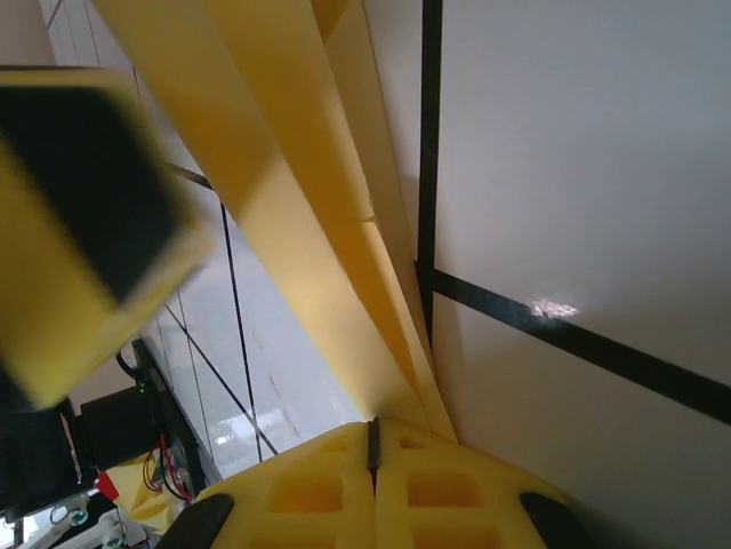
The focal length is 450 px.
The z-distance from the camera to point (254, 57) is 3 inches.
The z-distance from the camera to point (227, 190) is 4 inches.
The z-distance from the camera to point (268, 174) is 3 inches.
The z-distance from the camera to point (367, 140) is 3 inches.
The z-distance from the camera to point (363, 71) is 3 inches.
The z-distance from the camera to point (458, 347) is 3 inches.
